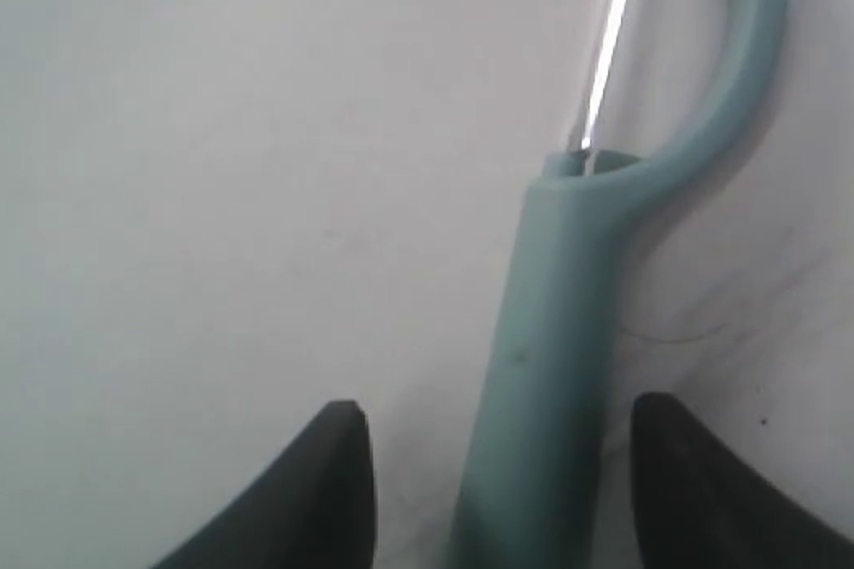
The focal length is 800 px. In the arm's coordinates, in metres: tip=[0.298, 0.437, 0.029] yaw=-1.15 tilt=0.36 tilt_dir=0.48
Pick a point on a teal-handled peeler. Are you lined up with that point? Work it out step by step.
Teal-handled peeler: at (538, 429)
Going straight down, the gripper lands at: (498, 471)
Offset right in the image ≈ 0.006 m
Offset up in the image ≈ 0.007 m
Image right, in the arm's axes = (cos(yaw), sin(yaw)) = (cos(-1.15), sin(-1.15)) = (0.408, -0.913)
Image up, in the arm's axes = (-sin(yaw), cos(yaw)) = (0.913, 0.408)
Move = offset right × image right + offset up × image up = 0.006 × (0.408, -0.913) + 0.007 × (0.913, 0.408) = (0.009, -0.003) m
Target = tip + move = (0.298, 0.437) + (0.009, -0.003) = (0.307, 0.434) m
Distance to move = √(0.009² + (-0.003)²) = 0.009 m
Lined up (within 0.02 m)? 0.009 < 0.02, so yes
